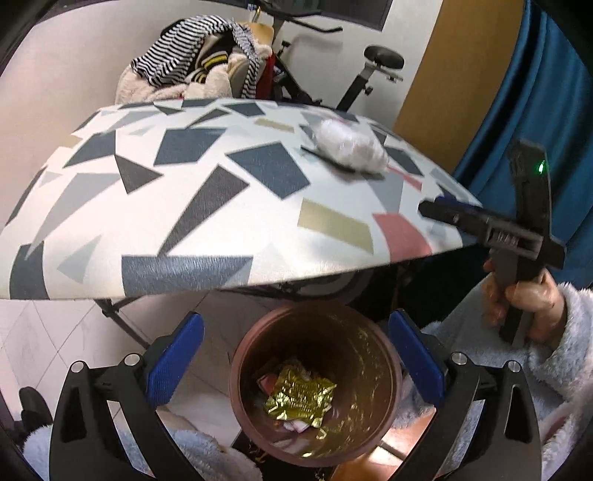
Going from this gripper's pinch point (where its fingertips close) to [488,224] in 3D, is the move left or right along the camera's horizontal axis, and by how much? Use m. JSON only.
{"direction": "right", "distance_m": 0.142}

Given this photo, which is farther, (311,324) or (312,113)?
(312,113)

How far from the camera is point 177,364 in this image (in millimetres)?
80

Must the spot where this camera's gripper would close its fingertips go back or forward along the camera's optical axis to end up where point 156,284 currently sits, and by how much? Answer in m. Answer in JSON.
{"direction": "forward", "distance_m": 0.028}

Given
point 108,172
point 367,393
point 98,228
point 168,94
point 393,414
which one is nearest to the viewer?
point 98,228

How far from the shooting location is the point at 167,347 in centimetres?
7.6

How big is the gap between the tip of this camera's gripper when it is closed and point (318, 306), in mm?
231

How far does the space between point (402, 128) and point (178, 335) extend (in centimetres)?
90.1

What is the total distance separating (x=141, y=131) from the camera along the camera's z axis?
0.316 meters

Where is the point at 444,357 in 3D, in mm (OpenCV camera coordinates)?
(59, 44, 68)

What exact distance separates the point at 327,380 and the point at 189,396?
0.369 m

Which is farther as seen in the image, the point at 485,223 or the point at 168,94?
the point at 168,94

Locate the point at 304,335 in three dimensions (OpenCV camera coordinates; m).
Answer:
(0.020, 0.178, 0.428)

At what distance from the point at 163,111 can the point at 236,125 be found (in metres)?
0.216

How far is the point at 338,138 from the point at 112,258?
1.011 feet

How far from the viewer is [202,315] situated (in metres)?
0.623

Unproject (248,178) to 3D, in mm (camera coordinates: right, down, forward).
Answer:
(-57, -83, 268)

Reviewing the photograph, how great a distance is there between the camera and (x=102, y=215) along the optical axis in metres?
0.177

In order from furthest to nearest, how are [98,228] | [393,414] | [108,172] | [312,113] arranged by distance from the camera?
[312,113] → [393,414] → [108,172] → [98,228]

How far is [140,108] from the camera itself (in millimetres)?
405

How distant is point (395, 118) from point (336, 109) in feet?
1.314

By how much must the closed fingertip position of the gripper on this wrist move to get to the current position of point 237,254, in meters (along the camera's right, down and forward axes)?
(-0.049, -0.027, 0.062)

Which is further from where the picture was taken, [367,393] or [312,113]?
[312,113]

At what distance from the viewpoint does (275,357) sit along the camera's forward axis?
467mm

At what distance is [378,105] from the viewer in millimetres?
1114

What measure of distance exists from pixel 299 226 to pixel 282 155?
0.157m

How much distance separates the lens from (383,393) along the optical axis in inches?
12.15
